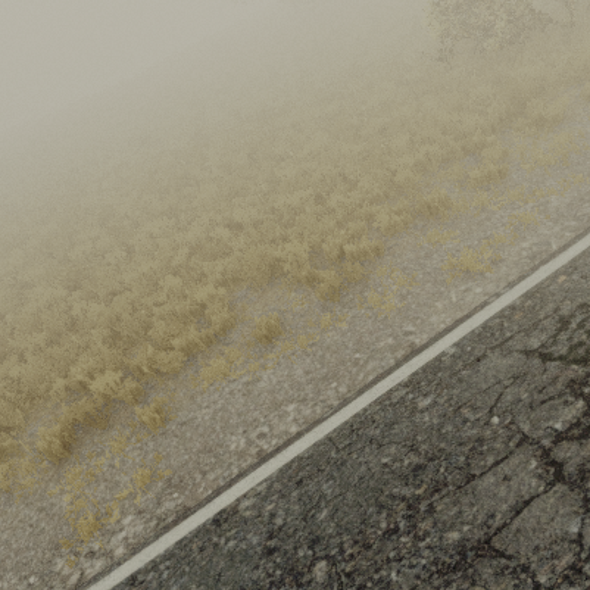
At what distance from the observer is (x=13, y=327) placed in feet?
33.3

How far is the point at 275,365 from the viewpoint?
6495mm

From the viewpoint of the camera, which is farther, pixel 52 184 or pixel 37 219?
pixel 52 184

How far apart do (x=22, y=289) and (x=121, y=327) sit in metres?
5.94

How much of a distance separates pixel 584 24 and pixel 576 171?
7257mm

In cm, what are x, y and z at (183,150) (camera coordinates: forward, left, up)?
(1586, 392, 505)

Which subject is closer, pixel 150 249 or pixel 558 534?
pixel 558 534

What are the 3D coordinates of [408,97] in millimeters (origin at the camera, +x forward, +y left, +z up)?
(12659, -3048, 5405)

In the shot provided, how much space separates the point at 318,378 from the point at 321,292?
61.4 inches

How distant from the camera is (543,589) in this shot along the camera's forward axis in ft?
11.5

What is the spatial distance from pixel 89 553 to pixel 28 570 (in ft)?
2.62

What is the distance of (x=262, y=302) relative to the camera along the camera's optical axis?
7745 mm

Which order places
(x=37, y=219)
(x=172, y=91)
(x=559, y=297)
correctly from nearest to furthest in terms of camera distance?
(x=559, y=297) < (x=37, y=219) < (x=172, y=91)

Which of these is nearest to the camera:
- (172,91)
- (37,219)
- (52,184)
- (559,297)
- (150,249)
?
(559,297)

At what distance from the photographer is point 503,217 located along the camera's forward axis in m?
7.28

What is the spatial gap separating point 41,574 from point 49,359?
385 cm

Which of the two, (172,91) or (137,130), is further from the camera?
(172,91)

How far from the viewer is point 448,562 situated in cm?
383

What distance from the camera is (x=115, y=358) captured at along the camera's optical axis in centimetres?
762

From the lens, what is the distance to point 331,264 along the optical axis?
25.9ft

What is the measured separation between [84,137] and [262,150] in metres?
16.3

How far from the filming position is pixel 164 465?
5822mm

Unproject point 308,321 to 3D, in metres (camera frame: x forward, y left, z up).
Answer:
(6.97, -0.17, -0.36)
